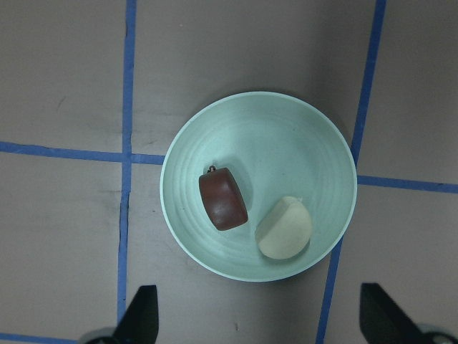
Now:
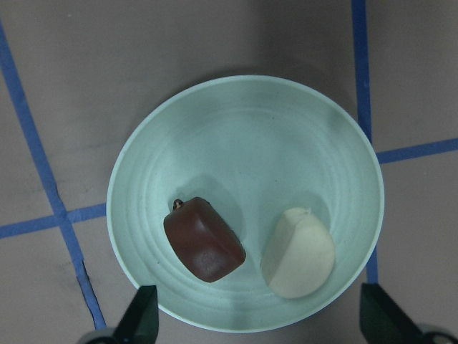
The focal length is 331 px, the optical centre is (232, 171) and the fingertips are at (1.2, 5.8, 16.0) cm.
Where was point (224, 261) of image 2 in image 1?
[234, 216]
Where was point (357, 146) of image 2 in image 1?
[345, 165]
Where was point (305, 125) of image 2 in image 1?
[314, 141]
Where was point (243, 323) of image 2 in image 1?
[230, 272]
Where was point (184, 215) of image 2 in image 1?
[216, 176]
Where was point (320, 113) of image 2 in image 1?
[326, 135]
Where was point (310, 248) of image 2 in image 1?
[295, 223]
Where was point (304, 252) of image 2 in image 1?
[290, 224]
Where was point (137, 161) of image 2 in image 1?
[194, 131]
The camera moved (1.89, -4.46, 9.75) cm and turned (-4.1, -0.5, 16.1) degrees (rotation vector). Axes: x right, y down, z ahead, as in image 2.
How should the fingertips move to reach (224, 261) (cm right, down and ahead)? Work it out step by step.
Match in image 1: (234, 216)
Lens distortion: small
Without the rotation = (234, 216) rotated by (4.1, 0.5, -16.1) degrees = (246, 190)
Parallax in y = 190 - 261 = -71 px
Pixels from centre = 190 - 171 = 19 px
Depth = (focal length * move down - pixels from centre * move ahead) / parallax = (331 * (-4.46) - 19 * 9.75) / (-71) = (-1476.26 - 185.25) / (-71) = -1661.51 / (-71) = 23.4 cm
Right of the camera = (x - centre x) * depth / focal length = (224 - 232) * 23.4 / 331 = -0.6 cm
Down from the camera = (y - centre y) * depth / focal length = (261 - 171) * 23.4 / 331 = 6.4 cm
From the fingertips = (right, down, depth) - fingertips = (-0.6, 6.4, 23.4) - (1.2, 5.8, 16.0) = (-1.8, 0.6, 7.4) cm
Between the fingers? no
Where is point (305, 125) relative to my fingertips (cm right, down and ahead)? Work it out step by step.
Match in image 1: (314, 141)
Lens distortion: small
Without the rotation = (314, 141) rotated by (4.1, 0.5, -16.1) degrees = (303, 95)
Parallax in y = 95 - 125 = -30 px
Pixels from centre = 95 - 171 = -76 px
Depth = (focal length * move down - pixels from centre * move ahead) / parallax = (331 * (-4.46) - (-76) * 9.75) / (-30) = (-1476.26 - (-741)) / (-30) = -735.26 / (-30) = 24.5 cm
Right of the camera = (x - centre x) * depth / focal length = (305 - 232) * 24.5 / 331 = 5.4 cm
Down from the camera = (y - centre y) * depth / focal length = (125 - 171) * 24.5 / 331 = -3.4 cm
From the fingertips = (right, down, depth) - fingertips = (5.4, -3.4, 24.5) - (1.2, 5.8, 16.0) = (4.2, -9.2, 8.5) cm
Between the fingers? no
